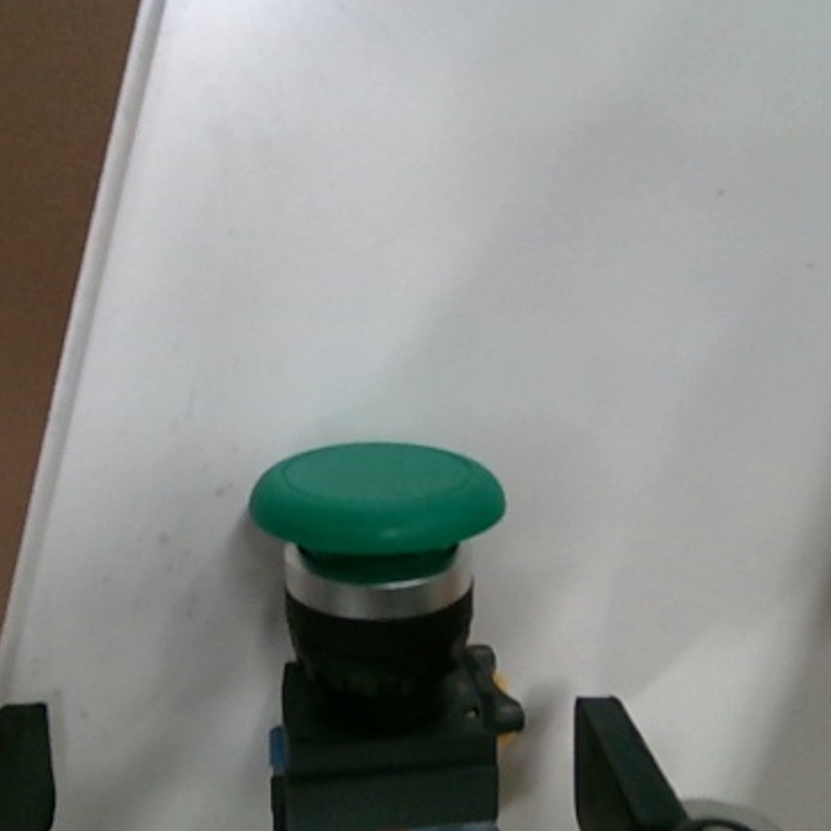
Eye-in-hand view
Q1. Is the button seen at [377, 643] left or right of the robot hand? Answer in a sentence.
A1. Aligning the TCP with the button seen at [377, 643] requires a shift to the right.

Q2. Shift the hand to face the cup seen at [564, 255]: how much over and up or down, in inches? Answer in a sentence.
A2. I don't see any cup in this image.

